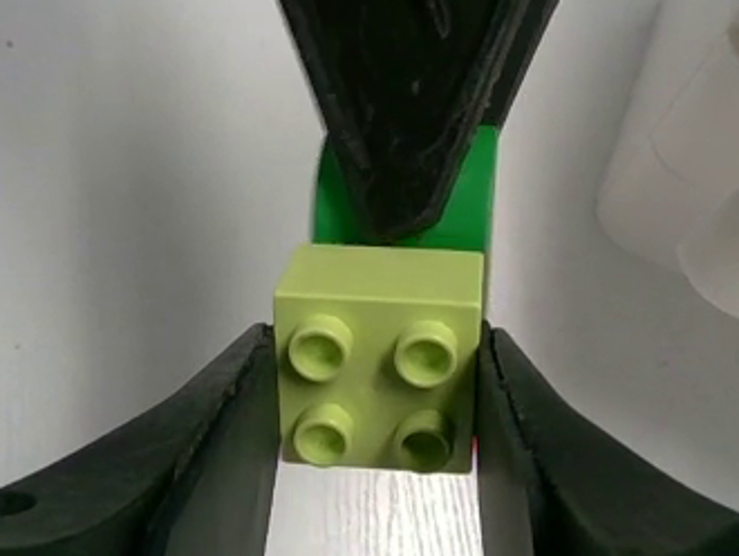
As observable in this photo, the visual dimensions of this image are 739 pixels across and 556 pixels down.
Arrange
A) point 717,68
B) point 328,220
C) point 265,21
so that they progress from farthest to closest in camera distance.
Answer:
point 265,21 > point 717,68 > point 328,220

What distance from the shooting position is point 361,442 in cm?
14.2

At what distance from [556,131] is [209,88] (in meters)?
0.19

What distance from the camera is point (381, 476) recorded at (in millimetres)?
398

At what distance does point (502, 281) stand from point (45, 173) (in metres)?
0.23

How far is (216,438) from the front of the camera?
0.10 metres

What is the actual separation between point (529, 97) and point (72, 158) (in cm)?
24.5

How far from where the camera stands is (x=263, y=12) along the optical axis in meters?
0.49

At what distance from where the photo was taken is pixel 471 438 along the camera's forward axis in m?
0.14

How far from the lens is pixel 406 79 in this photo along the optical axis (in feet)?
0.48

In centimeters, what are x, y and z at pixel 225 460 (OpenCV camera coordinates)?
(-1.6, 2.0, 9.9)

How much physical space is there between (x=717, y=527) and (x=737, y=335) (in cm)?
41.0

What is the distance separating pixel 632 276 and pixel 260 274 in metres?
0.19

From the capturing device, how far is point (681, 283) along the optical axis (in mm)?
451

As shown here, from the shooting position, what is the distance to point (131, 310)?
0.41 metres

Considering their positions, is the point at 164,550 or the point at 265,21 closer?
the point at 164,550

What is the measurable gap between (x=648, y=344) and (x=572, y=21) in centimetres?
20.0

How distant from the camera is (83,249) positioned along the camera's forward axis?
1.389 feet

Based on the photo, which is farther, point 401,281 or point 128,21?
point 128,21

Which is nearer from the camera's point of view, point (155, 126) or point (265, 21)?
point (155, 126)

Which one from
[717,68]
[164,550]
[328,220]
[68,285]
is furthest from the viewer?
[68,285]

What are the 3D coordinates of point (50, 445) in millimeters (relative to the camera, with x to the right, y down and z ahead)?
(-137, 72, 388)

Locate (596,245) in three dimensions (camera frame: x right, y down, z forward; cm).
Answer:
(11.9, -1.7, 45.5)
